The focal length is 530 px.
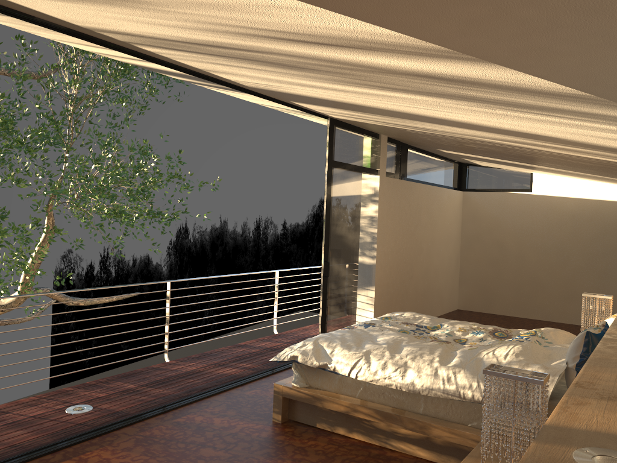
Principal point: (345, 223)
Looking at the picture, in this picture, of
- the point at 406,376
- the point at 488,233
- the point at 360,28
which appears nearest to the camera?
the point at 360,28

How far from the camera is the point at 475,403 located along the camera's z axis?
308 cm

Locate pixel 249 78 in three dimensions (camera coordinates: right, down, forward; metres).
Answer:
(-0.69, -1.03, 3.79)

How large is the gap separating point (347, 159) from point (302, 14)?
385cm

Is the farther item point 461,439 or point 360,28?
point 461,439

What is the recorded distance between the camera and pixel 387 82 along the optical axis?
9.92 feet

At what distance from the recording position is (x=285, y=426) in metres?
3.67

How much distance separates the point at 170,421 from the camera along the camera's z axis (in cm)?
368

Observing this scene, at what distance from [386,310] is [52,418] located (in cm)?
398

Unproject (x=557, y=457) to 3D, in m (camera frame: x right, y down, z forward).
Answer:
(0.44, 0.49, 1.11)

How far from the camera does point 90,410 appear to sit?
3.78m

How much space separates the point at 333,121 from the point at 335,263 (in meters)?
1.50

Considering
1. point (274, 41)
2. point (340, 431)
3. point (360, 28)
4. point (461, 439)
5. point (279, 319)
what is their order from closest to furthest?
point (360, 28) → point (274, 41) → point (461, 439) → point (340, 431) → point (279, 319)

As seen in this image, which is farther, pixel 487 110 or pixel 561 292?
pixel 561 292

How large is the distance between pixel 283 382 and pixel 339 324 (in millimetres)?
2073

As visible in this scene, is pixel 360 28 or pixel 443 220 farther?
pixel 443 220

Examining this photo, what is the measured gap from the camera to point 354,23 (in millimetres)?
1973

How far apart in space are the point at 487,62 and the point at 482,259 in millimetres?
6868

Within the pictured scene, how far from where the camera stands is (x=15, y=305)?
955 cm

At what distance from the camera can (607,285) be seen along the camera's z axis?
7.76 meters

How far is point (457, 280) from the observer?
29.1 ft

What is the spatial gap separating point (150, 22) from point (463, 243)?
23.3 feet

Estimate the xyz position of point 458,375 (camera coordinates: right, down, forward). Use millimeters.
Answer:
(669, 902, 3156)
